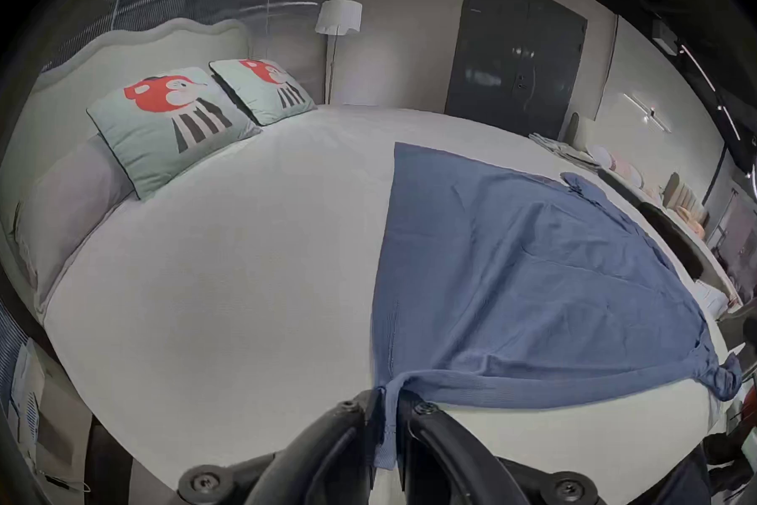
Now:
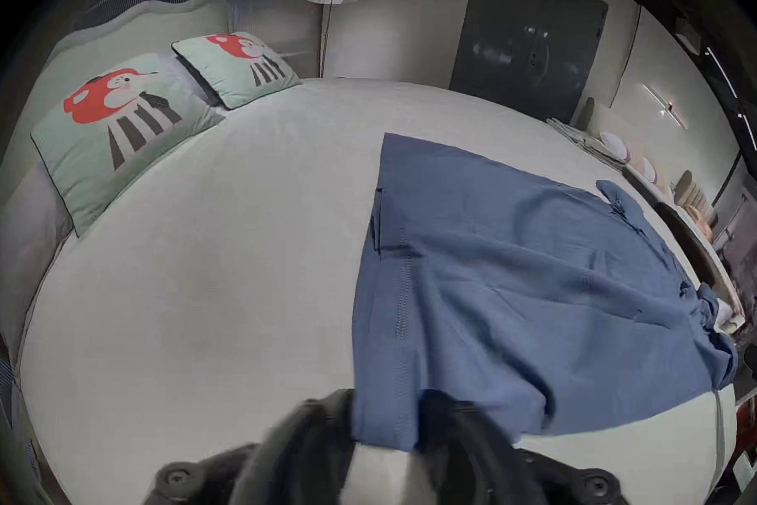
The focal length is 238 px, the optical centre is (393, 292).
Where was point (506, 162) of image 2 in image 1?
[482, 160]
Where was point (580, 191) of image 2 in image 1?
[539, 177]
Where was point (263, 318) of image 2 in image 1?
[340, 212]
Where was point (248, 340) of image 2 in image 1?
[332, 220]
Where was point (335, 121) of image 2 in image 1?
[359, 134]
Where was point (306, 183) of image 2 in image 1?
[351, 165]
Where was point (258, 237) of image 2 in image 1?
[328, 185]
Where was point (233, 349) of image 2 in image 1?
[322, 223]
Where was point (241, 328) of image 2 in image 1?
[327, 216]
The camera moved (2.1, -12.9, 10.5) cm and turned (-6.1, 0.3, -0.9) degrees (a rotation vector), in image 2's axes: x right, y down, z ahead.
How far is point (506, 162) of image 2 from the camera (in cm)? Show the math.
In image 1: (482, 160)
Lens distortion: too large to triangulate
Estimated depth ~ 30.8 cm
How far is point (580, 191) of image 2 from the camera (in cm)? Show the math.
In image 1: (539, 177)
Lens distortion: too large to triangulate
Estimated depth ~ 30.1 cm
